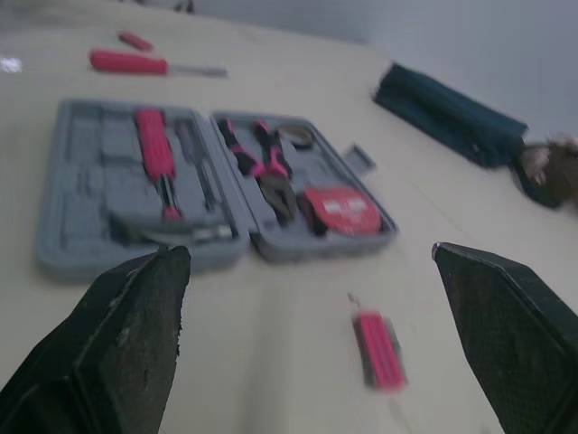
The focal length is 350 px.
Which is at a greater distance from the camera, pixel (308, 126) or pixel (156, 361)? Pixel (308, 126)
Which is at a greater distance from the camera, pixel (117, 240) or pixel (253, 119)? Pixel (253, 119)
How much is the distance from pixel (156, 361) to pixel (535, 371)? 7.1 centimeters
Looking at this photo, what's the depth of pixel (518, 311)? 6.5 centimeters
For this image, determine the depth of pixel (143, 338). 6.7 centimeters
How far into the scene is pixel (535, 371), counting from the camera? 6.2 centimeters
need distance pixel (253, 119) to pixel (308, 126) 6.6 centimeters
